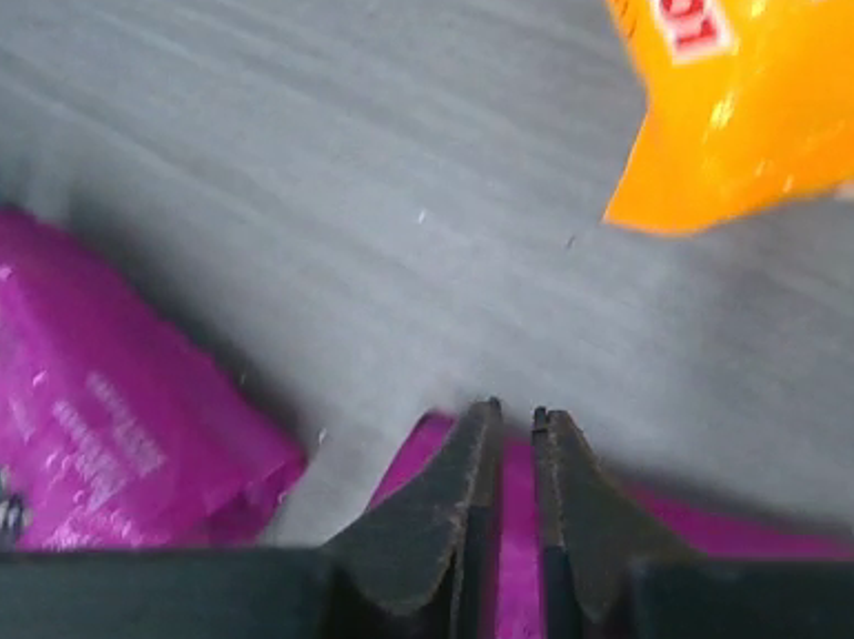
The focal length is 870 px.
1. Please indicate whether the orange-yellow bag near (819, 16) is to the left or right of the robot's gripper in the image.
Right.
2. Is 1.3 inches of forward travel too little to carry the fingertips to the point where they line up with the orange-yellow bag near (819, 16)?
Yes.
